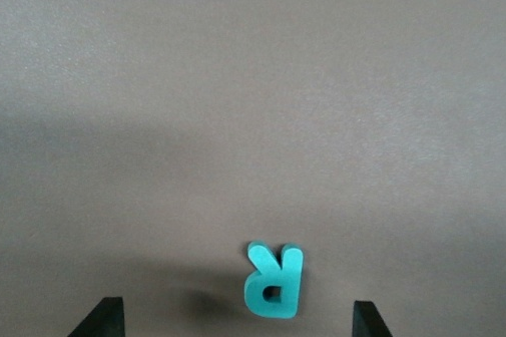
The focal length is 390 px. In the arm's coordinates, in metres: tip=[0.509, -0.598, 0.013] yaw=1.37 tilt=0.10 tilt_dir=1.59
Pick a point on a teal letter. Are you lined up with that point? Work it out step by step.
Teal letter: at (282, 306)
Where the gripper would land: (238, 301)
Gap right in the image ≈ 0.020 m
Gap up in the image ≈ 0.000 m
Image right, in the arm's axes = (cos(yaw), sin(yaw)) = (cos(1.37), sin(1.37)) = (0.199, 0.980)
Image up, in the arm's axes = (-sin(yaw), cos(yaw)) = (-0.980, 0.199)
Move = gap right · image right + gap up · image up = 0.020 · (0.199, 0.980) + 0.000 · (-0.980, 0.199) = (0.004, 0.020) m
New position = tip + move = (0.509, -0.598) + (0.004, 0.020) = (0.513, -0.578) m
Distance to move = √(0.004² + 0.020²) = 0.02040 m
Lined up (within 0.02 m)? 0.02040 ≥ 0.02, so no
